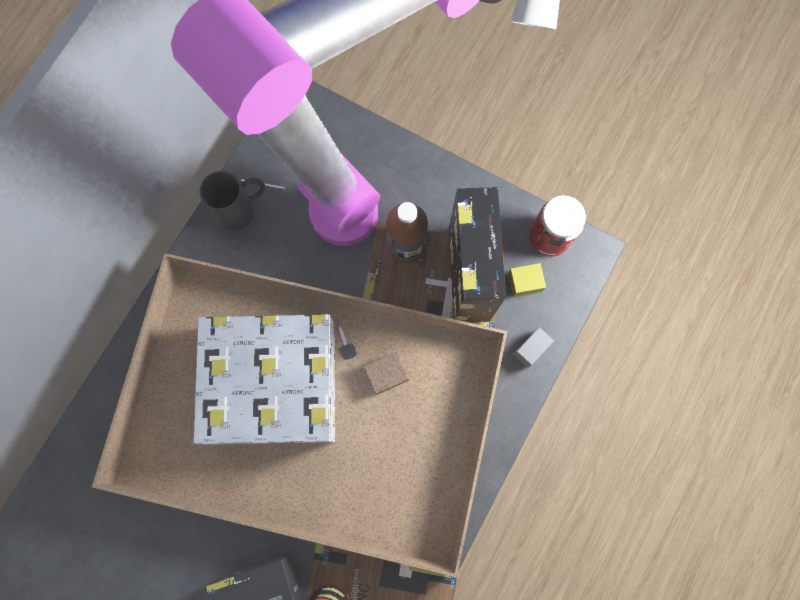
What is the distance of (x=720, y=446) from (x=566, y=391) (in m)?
0.440

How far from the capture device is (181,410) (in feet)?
4.082

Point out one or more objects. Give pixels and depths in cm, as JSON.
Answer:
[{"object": "key", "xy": [347, 348], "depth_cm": 126.3}, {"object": "block", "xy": [533, 347], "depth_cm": 122.8}]

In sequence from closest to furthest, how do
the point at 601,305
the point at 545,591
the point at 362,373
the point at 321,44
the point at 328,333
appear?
the point at 321,44 < the point at 328,333 < the point at 362,373 < the point at 545,591 < the point at 601,305

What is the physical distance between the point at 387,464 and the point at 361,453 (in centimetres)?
4.8

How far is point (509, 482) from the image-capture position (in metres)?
1.938

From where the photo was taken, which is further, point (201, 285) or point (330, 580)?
point (201, 285)

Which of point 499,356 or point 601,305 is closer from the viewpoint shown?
point 499,356

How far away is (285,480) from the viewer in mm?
1219

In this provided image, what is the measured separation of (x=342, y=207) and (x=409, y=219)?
0.117 metres

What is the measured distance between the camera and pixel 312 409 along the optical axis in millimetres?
1154

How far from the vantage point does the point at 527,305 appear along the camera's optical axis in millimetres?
1284

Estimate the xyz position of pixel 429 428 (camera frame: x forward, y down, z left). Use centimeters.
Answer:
(123.6, 22.2, -5.1)

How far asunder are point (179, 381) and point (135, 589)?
34.8cm

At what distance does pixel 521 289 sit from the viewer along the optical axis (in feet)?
4.113

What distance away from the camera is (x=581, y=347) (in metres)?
2.013

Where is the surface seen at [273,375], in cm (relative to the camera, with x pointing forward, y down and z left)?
(116.5, 12.3, 20.6)

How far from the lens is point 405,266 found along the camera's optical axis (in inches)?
51.16
